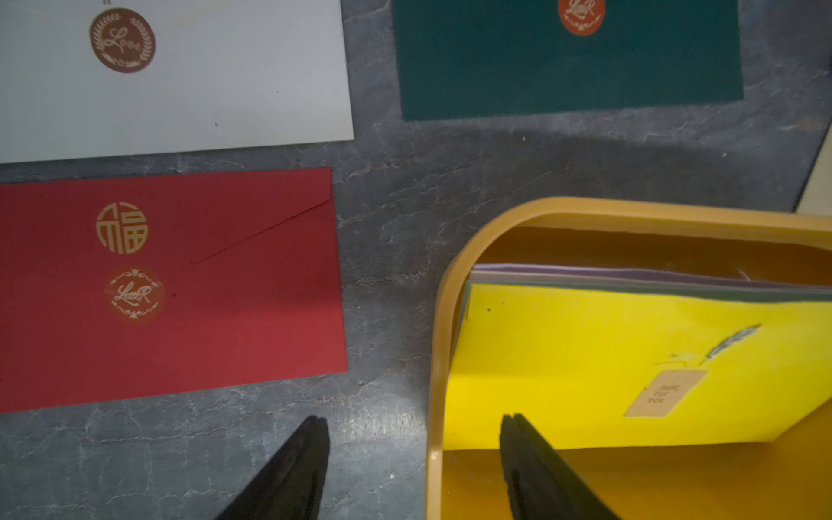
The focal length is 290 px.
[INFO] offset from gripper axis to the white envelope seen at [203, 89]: Left by 0.11 m, then up by 0.09 m.
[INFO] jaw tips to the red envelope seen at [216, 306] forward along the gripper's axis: 0.07 m.
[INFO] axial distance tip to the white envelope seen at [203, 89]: 0.11 m.
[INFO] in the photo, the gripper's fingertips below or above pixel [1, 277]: Below.
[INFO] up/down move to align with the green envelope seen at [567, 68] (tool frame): Up by 0.11 m.
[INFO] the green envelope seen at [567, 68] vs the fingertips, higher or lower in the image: Higher.
